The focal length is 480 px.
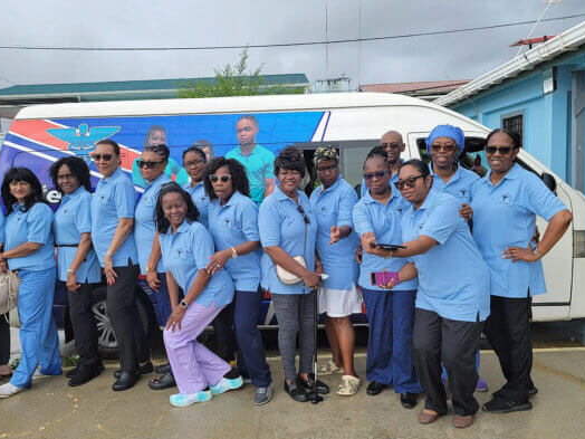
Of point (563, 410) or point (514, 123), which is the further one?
point (514, 123)

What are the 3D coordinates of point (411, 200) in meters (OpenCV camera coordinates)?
(0.73, -0.12, 2.93)

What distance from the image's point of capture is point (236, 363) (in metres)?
4.03

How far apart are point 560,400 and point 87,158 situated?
435cm

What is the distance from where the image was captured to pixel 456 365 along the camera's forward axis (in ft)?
9.62

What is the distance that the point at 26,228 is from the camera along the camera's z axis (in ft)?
12.4

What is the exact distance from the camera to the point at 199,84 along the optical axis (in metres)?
14.3

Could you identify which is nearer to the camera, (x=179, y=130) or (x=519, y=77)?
(x=179, y=130)

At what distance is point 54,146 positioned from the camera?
439 cm

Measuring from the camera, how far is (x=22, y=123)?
4453 mm

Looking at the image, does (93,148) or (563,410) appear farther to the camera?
(93,148)

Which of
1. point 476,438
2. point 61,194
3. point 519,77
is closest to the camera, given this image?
point 476,438

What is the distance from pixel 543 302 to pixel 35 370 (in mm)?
4366

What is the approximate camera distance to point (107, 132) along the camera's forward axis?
439 centimetres

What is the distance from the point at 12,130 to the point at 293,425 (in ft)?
11.9

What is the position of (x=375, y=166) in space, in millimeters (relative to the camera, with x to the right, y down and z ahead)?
(568, -359, 3277)

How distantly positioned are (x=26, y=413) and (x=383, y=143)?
133 inches

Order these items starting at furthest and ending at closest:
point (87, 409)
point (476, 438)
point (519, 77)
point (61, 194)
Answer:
point (519, 77)
point (61, 194)
point (87, 409)
point (476, 438)

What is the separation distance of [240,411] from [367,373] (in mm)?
990

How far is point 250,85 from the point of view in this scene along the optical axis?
46.9 ft

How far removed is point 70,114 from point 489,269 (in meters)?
3.80

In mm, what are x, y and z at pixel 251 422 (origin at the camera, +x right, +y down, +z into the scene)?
(-278, 1386, 3274)

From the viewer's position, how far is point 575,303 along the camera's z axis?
4.28 metres
